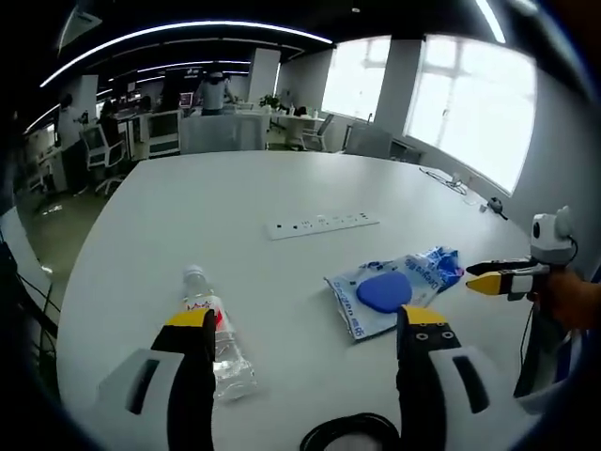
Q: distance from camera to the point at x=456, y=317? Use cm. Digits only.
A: 26.2
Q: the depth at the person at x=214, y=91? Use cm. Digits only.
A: 179.2
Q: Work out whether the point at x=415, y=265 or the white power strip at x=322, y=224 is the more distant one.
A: white power strip at x=322, y=224
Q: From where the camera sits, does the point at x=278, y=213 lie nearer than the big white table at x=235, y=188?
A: yes
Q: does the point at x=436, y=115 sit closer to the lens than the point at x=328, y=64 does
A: yes
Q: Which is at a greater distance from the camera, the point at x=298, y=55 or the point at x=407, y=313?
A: point at x=298, y=55
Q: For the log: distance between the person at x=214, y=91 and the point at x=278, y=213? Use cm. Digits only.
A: 229.2
